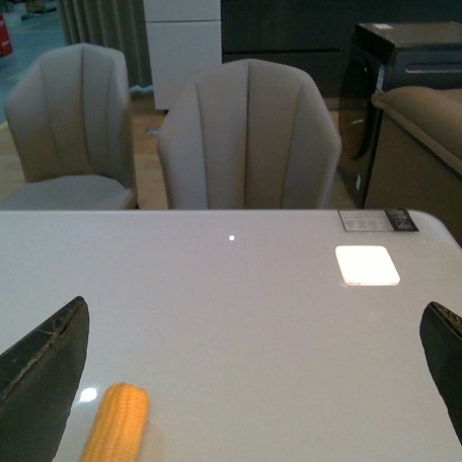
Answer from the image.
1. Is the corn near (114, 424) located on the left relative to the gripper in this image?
yes
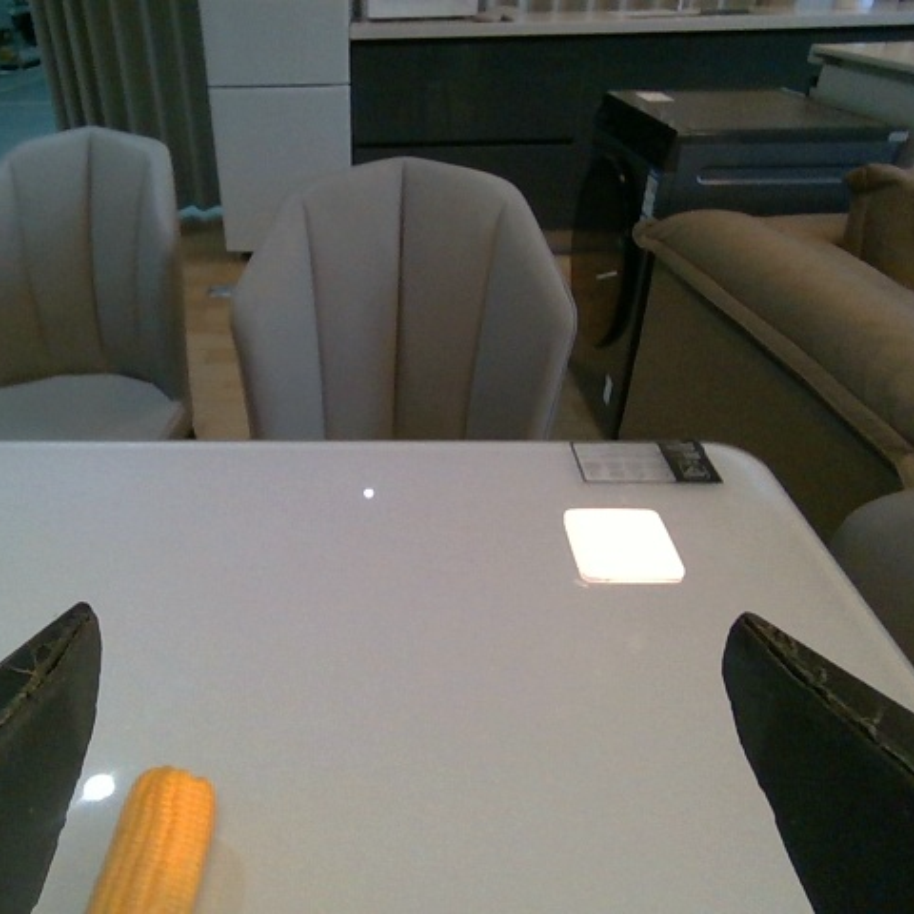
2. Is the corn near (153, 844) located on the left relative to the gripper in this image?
yes
